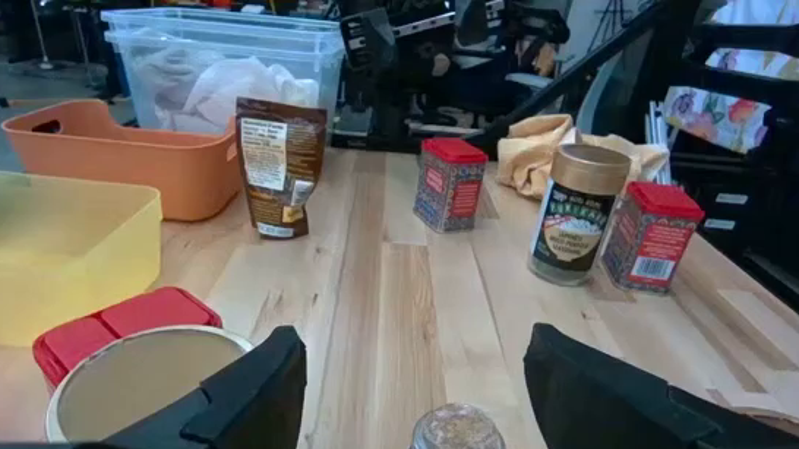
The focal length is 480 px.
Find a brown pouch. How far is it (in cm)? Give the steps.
Location: (280, 129)
Endpoints: (280, 104), (280, 237)
Apparent span = 237 - 104 = 133 px
True span ≈ 12.1 cm
Distance from the camera = focal length · true span / apparent span = 480 · 12.1 / 133 = 43.7 cm
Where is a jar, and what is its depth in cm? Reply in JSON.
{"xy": [458, 446], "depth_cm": 19.6}
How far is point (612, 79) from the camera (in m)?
0.715
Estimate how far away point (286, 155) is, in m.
0.425
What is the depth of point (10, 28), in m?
4.498
